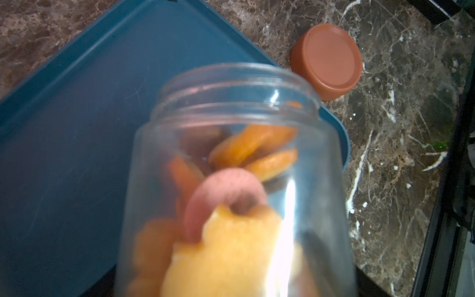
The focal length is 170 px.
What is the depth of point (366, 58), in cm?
22.8
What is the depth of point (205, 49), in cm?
17.2
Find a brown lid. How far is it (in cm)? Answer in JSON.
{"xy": [325, 56], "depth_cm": 18.9}
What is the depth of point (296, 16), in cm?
21.3
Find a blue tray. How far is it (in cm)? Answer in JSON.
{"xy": [73, 114], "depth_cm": 13.9}
